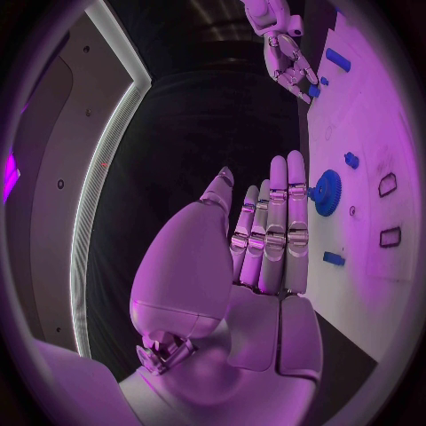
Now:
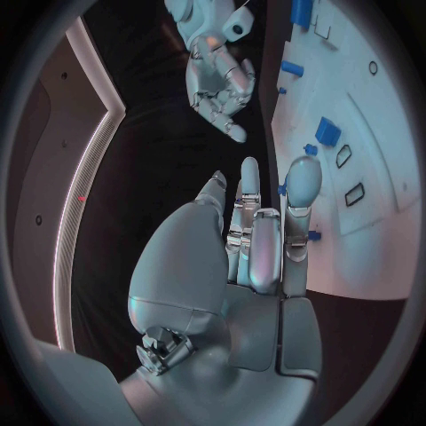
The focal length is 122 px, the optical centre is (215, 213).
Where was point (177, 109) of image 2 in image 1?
[205, 83]
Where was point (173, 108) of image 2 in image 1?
[201, 82]
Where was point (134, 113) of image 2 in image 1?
[160, 84]
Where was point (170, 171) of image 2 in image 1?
[195, 147]
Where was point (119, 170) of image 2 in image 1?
[142, 141]
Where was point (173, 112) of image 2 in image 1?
[201, 86]
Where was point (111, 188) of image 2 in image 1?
[134, 158]
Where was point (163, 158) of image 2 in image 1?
[188, 132]
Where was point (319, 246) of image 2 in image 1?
[341, 273]
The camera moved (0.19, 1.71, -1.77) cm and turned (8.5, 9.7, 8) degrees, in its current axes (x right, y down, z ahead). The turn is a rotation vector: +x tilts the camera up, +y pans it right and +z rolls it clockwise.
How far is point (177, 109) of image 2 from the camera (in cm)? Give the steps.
Match in image 1: (205, 83)
Lens distortion: too large to triangulate
Depth by eye: about 79.2 cm
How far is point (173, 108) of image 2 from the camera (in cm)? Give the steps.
Match in image 1: (201, 82)
Lens distortion: too large to triangulate
Depth by eye: about 80.2 cm
